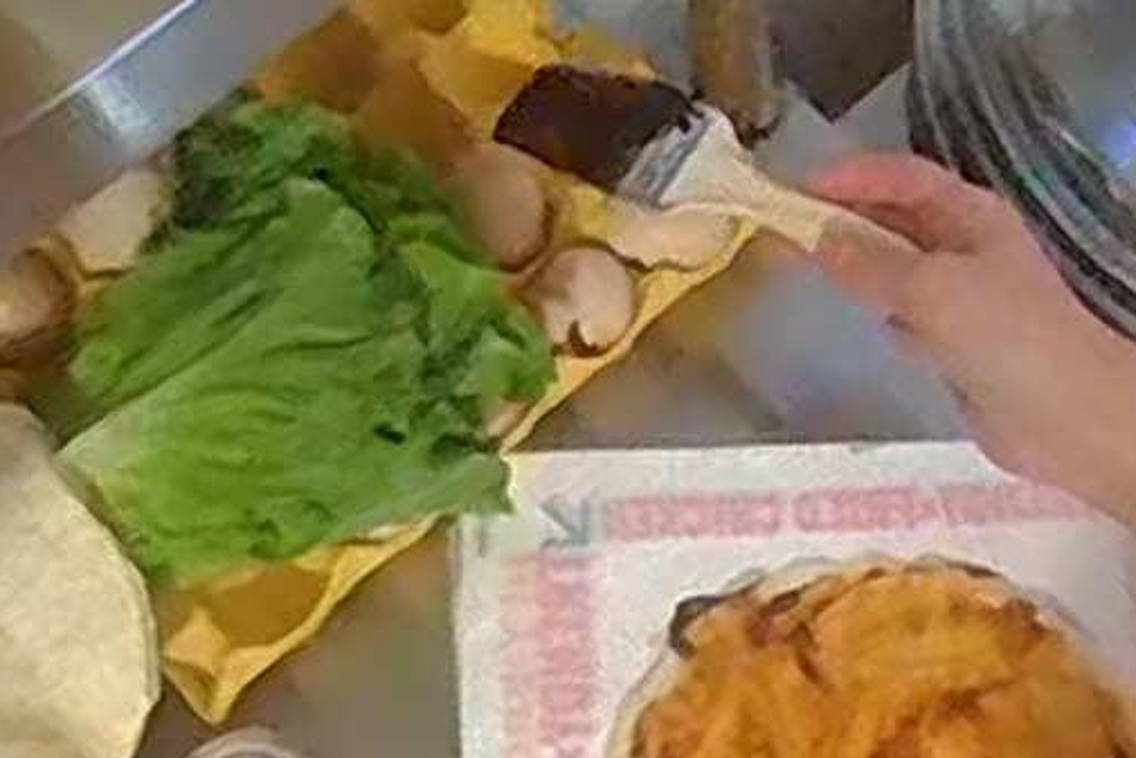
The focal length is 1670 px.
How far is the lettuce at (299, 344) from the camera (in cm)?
53.4
